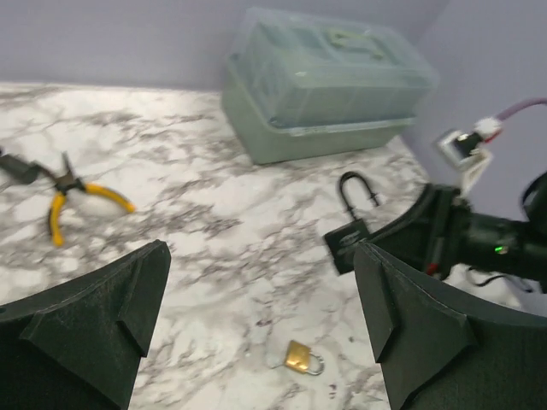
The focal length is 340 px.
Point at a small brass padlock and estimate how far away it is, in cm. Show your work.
Location: (299, 356)
Edge pixels: (300, 372), (310, 349)
Apparent size = √((310 - 300)² + (372 - 349)²) = 25 px
Actual size ≈ 3.4 cm
Depth = focal length × actual size / apparent size = 340 × 3.4 / 25 = 46.2 cm
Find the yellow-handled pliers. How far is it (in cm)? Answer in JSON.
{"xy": [65, 183], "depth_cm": 48.1}
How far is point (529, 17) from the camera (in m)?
0.667
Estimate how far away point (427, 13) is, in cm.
80.4
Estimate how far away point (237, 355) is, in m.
0.448
